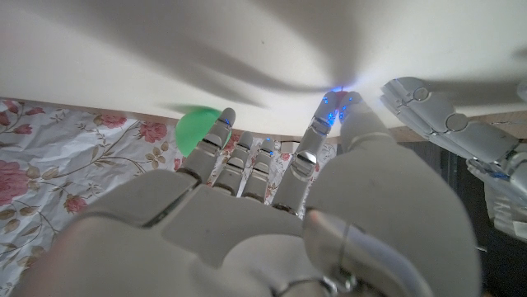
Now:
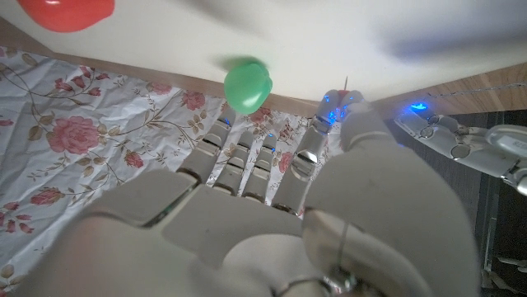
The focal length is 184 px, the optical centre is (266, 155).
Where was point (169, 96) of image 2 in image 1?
[123, 128]
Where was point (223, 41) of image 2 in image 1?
[167, 92]
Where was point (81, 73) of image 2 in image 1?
[6, 108]
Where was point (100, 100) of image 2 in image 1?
[31, 138]
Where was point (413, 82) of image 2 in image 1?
hidden
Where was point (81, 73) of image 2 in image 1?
[6, 107]
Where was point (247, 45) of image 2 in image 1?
[196, 96]
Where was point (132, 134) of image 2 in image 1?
[76, 174]
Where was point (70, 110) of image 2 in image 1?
out of view
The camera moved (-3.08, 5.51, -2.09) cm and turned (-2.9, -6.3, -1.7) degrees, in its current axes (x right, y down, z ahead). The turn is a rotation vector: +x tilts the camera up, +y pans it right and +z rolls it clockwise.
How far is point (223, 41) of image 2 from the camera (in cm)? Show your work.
Match in image 1: (167, 92)
Lens distortion: small, but non-square pixels can throw off triangulation
Depth by eye ≈ 23.5 cm
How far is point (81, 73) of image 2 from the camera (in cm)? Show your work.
Match in image 1: (6, 107)
Lens distortion: small, but non-square pixels can throw off triangulation
Depth by eye ≈ 41.1 cm
